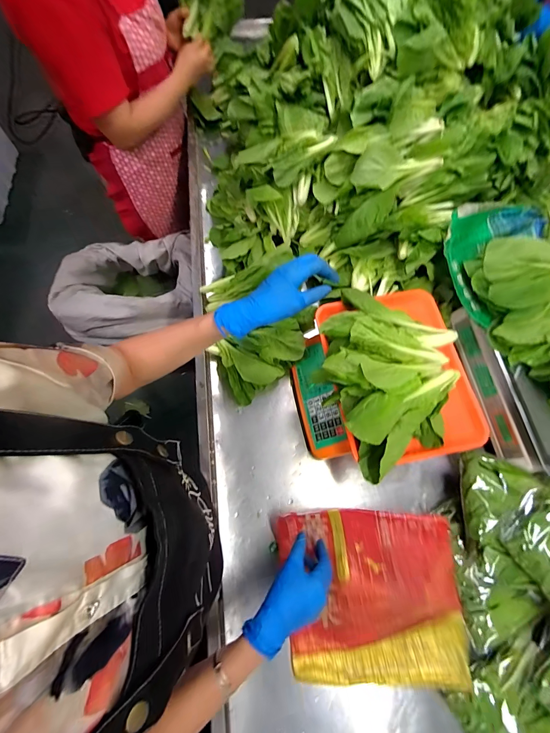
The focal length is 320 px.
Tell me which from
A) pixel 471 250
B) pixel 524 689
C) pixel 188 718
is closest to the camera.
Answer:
pixel 188 718

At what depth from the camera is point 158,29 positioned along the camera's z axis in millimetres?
741

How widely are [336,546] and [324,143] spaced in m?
0.77

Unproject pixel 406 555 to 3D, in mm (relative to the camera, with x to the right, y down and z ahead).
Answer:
(214, 309, 519)

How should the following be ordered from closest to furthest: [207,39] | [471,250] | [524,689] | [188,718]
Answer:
[188,718] < [524,689] < [471,250] < [207,39]

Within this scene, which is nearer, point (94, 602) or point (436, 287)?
point (94, 602)

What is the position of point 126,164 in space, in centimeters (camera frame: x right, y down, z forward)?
(-41.9, -56.9, 89.8)

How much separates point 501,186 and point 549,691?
83.1 centimetres

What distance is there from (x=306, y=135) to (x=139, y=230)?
0.71m

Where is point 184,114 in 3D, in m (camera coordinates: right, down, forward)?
(-0.265, -0.739, 0.934)

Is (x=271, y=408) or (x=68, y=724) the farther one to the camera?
(x=271, y=408)

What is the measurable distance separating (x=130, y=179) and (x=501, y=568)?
1232 mm

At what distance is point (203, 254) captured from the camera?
2.568 ft

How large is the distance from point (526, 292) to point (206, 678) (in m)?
0.73

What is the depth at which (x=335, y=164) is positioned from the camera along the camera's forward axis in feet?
2.05

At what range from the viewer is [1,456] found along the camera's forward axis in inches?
7.93

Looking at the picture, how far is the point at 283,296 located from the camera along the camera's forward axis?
408mm

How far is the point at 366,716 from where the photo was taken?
0.49 meters

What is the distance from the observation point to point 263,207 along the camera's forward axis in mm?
731

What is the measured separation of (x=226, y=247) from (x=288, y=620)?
687 millimetres

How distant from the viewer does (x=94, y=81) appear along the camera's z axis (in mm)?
764

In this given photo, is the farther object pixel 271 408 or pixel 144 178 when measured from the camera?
pixel 144 178

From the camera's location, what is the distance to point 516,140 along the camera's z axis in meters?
0.59
